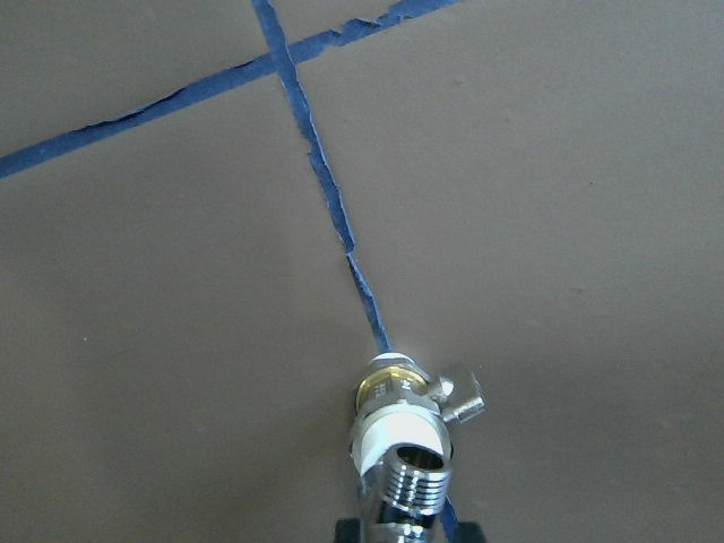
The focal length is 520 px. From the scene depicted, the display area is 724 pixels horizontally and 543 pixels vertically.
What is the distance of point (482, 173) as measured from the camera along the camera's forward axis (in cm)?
27.3

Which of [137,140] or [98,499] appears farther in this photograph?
[98,499]

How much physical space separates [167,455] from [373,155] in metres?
0.205

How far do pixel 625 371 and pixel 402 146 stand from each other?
173 mm

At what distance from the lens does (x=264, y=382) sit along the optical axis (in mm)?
292

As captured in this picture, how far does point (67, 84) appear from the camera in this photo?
270 millimetres

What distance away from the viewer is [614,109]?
0.267m

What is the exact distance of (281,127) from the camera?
0.889ft

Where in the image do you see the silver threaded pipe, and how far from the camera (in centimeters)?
(411,481), 17.0 centimeters

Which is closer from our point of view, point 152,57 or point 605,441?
point 152,57

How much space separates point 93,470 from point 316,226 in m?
0.192

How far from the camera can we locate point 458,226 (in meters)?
0.277

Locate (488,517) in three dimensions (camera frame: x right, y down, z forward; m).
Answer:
(0.072, 0.143, 0.301)

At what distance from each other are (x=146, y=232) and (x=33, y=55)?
0.346 ft

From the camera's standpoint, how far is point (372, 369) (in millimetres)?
269

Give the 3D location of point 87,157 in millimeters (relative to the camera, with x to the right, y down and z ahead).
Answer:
(-145, -59, 275)

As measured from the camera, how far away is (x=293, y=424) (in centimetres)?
29.5
